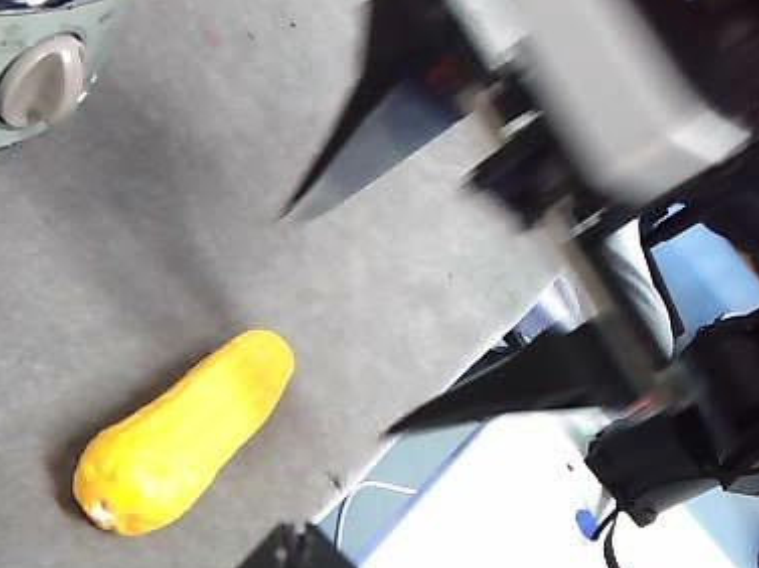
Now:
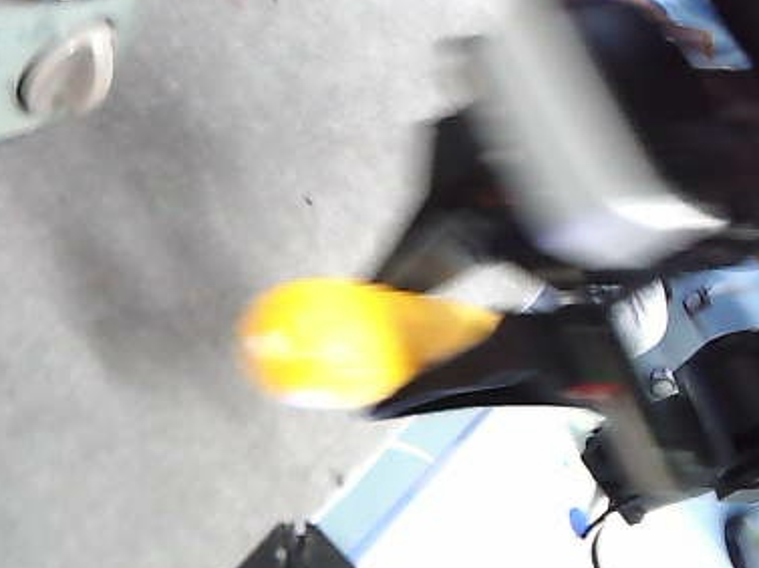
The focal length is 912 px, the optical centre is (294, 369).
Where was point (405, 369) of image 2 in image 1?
moved
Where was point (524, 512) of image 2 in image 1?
[529, 512]
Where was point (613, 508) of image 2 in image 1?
[620, 508]
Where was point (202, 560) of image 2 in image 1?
[199, 559]
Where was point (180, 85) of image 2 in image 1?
[161, 115]
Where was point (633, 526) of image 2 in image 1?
[644, 528]
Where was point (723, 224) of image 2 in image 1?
moved
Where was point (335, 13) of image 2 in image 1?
[312, 48]
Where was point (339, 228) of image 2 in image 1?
[325, 244]
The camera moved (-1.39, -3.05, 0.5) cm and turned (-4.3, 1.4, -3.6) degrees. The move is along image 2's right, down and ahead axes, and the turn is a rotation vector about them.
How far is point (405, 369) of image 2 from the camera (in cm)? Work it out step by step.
Same point in image 1: it moved, so can't triangulate
Depth by eye ≈ 27.1 cm
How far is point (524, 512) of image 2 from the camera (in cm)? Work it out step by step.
Same point in image 1: (529, 512)
Lens distortion: small
Without the rotation = (529, 512) rotated by (4.3, -1.4, 3.6) degrees = (496, 455)
Parallax in y = 455 − 512 = -57 px
Pixels from centre = 455 − 369 = 86 px
Depth = (focal length × move down − pixels from centre × move ahead) / parallax = (912 × (-3.05) − 86 × 0.5) / (-57) = (-2781.6 − 43) / (-57) = -2824.6 / (-57) = 49.6 cm
